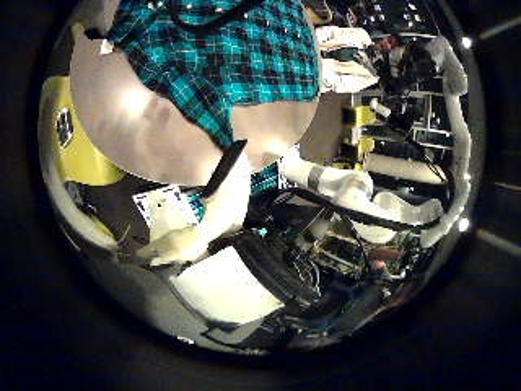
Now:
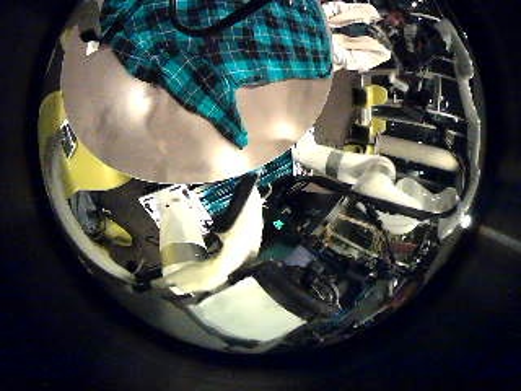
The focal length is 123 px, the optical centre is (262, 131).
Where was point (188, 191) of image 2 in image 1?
[179, 193]
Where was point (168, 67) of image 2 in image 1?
[177, 83]
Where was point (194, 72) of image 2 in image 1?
[197, 90]
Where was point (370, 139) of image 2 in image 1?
[358, 157]
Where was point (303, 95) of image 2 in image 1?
[290, 115]
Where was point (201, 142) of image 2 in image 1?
[197, 150]
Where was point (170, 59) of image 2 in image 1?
[178, 76]
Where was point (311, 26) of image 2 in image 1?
[302, 53]
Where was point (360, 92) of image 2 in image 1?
[350, 111]
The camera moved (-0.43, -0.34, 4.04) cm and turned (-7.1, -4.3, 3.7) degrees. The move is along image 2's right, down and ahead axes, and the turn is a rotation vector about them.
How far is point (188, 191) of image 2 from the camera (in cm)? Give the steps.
Same point in image 1: (179, 193)
Lens distortion: too large to triangulate
Depth ≈ 24.2 cm
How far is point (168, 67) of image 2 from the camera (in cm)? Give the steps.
Same point in image 1: (177, 83)
Lens distortion: too large to triangulate
Depth ≈ 13.8 cm
